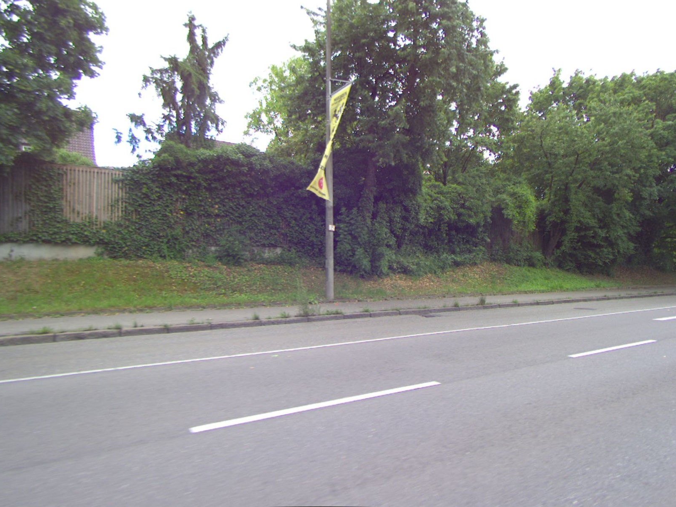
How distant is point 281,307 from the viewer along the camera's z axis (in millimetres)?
11871

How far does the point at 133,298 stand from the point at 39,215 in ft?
14.6

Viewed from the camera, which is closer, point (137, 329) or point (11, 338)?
point (11, 338)

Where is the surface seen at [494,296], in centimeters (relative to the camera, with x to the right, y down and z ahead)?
(616, 165, 1669)

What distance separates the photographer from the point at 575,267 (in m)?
27.1

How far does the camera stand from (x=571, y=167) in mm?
23556

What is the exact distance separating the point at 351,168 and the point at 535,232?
52.2 feet

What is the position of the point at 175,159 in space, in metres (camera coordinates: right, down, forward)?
(-5.85, -3.22, 14.73)

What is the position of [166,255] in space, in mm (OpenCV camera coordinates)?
(-6091, 64, 14570)

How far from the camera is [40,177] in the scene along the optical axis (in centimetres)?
1263

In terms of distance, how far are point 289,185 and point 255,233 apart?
7.83ft

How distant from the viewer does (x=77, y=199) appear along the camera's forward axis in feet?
43.3

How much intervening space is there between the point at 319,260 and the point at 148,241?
21.3 ft

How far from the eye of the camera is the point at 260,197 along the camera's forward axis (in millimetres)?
16748

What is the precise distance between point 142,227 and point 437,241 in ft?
45.8

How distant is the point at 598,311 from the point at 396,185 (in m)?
8.62

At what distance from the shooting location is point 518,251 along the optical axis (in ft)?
83.2

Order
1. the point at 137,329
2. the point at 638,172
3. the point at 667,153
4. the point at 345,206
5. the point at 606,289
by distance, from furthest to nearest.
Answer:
1. the point at 667,153
2. the point at 638,172
3. the point at 606,289
4. the point at 345,206
5. the point at 137,329

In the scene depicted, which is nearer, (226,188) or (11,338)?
(11,338)

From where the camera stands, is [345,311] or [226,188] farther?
[226,188]

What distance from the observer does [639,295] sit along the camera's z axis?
19.9 metres

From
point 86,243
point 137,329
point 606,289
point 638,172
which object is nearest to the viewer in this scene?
point 137,329

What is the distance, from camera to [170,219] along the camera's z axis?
14707mm
